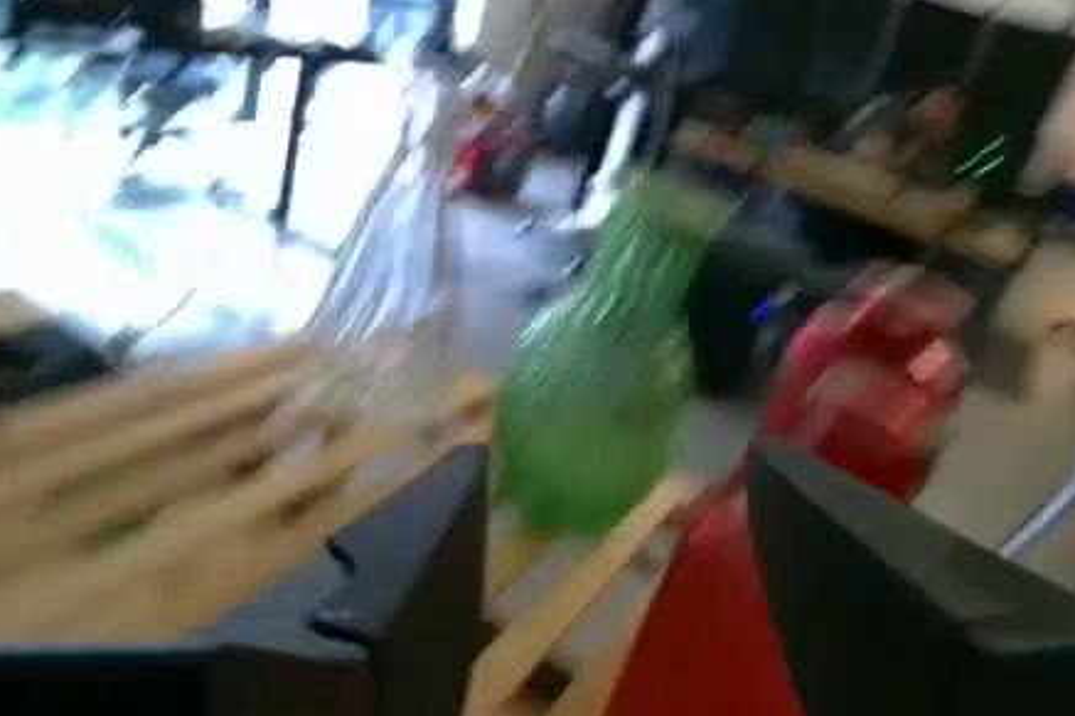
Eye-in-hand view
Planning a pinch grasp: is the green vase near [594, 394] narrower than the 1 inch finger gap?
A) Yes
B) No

B

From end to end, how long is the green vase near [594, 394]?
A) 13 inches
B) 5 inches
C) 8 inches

B

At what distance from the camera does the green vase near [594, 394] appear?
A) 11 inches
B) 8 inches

A

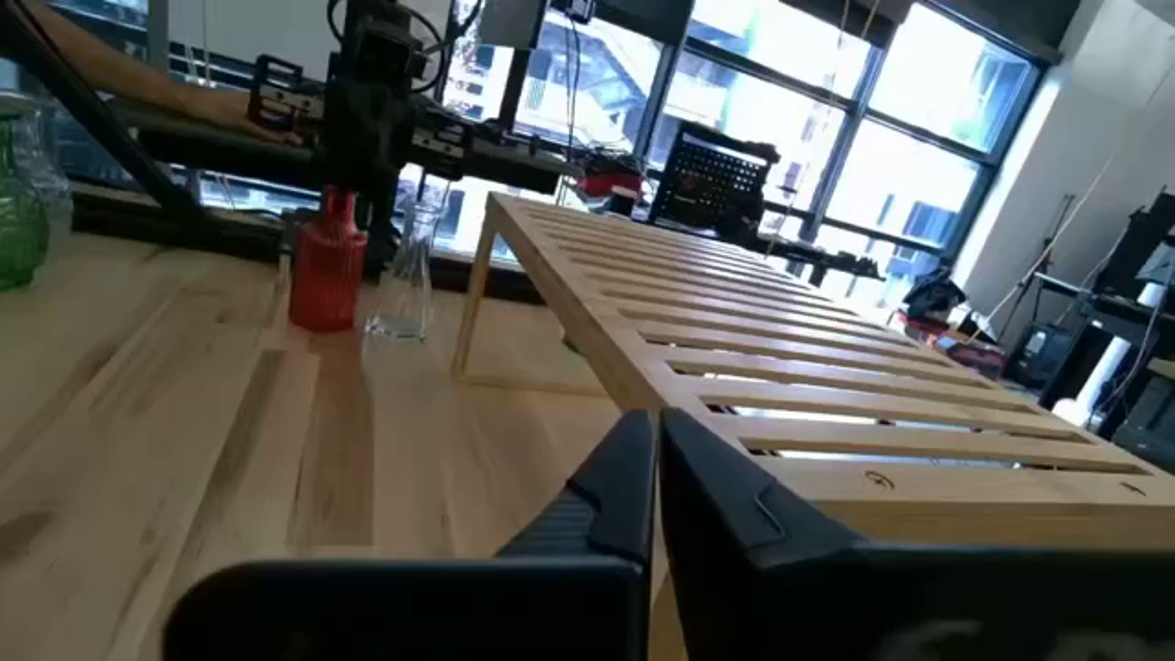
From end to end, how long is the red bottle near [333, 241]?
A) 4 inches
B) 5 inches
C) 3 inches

B

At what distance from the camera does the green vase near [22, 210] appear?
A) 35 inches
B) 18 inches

B

